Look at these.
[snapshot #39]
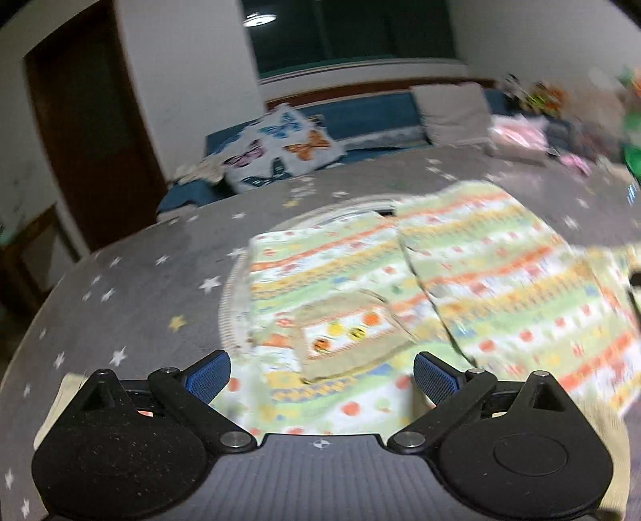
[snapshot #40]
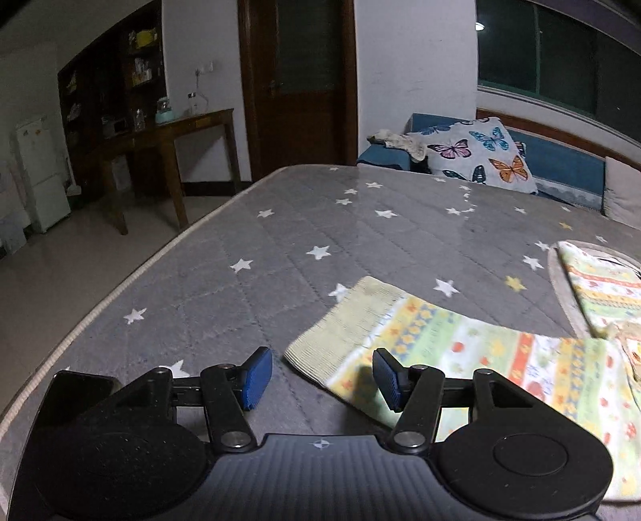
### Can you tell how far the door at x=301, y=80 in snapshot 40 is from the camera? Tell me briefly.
I'd say 185.7 centimetres.

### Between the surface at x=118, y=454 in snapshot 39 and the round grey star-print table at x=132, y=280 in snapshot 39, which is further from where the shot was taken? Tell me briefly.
It would be the round grey star-print table at x=132, y=280 in snapshot 39.

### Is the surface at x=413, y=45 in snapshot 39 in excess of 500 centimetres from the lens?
nope

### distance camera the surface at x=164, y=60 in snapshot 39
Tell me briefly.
Roughly 130.7 centimetres from the viewpoint.

